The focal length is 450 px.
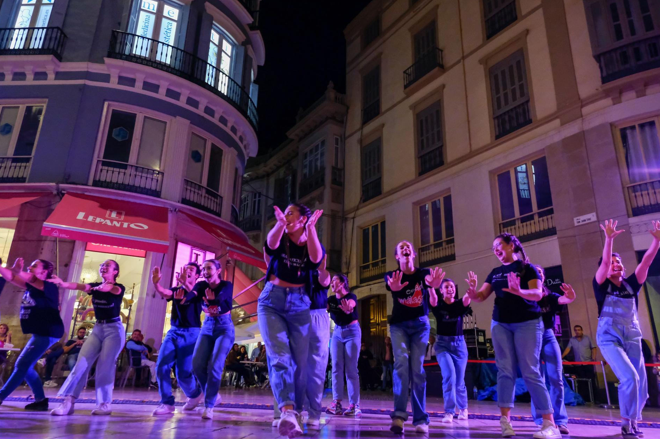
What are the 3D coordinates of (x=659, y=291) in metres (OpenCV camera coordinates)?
(8.91, 1.96, 12.12)

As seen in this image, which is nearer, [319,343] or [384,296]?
[319,343]

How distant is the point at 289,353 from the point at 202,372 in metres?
2.30

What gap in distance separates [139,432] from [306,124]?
21.9m

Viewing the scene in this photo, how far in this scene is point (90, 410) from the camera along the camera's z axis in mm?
5961

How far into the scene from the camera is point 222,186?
1625cm

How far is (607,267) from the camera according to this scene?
4999mm

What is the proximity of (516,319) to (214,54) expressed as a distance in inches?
599

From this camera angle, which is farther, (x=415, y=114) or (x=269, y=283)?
(x=415, y=114)

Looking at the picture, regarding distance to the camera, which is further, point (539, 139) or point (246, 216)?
point (246, 216)

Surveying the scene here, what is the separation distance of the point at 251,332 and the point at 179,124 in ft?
24.1

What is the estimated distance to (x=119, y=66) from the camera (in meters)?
14.1

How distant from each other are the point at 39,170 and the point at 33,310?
30.3ft

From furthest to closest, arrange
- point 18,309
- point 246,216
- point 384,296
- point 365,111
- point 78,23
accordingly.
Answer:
1. point 246,216
2. point 365,111
3. point 384,296
4. point 78,23
5. point 18,309

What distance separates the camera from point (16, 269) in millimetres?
5473

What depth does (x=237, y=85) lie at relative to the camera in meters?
16.8

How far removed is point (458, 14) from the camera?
17.9 m

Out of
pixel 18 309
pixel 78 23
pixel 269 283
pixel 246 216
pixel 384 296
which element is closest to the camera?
pixel 269 283

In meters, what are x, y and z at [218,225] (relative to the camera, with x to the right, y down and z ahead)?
(-3.76, 0.21, 15.32)

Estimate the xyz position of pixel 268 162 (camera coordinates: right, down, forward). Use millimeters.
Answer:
(-3863, -3614, 28401)

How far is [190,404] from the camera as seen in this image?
6087 mm

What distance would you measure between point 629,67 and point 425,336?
1148cm

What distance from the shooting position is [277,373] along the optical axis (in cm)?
381
